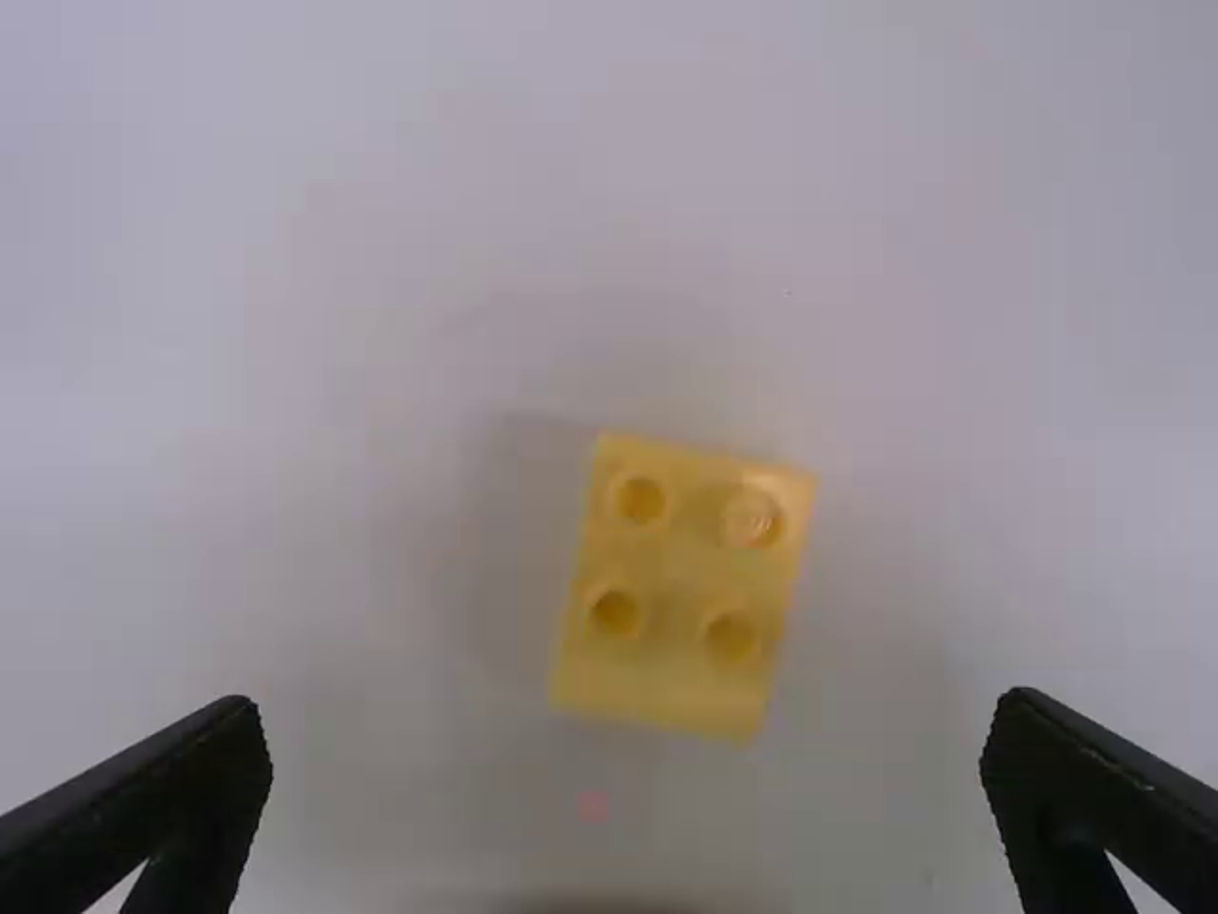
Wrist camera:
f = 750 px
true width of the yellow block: 3.0 cm.
